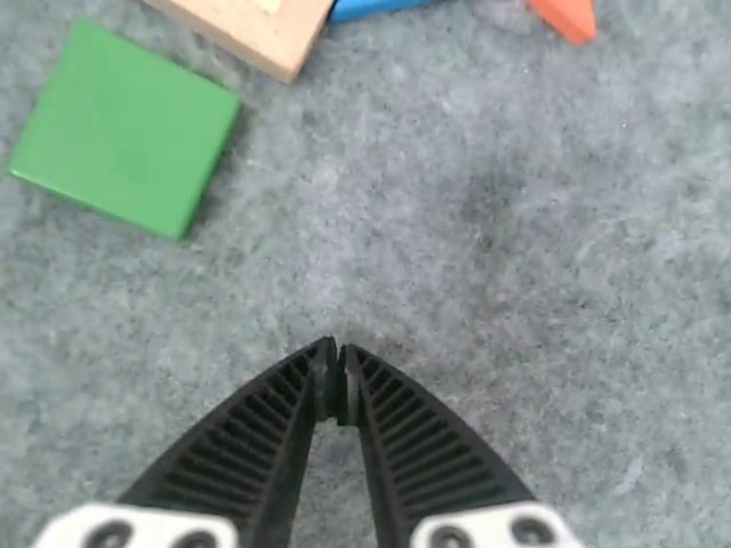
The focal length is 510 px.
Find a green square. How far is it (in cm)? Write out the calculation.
Location: (125, 127)
Edges: (92, 206), (160, 56)
Apparent span = √((160 - 92)² + (206 - 56)²) = 165 px
Physical span ≈ 3.5 cm
Depth = focal length · physical span / apparent span = 510 · 3.5 / 165 = 10.8 cm
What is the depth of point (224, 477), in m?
0.084
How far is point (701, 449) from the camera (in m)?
0.169
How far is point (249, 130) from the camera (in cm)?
12.3
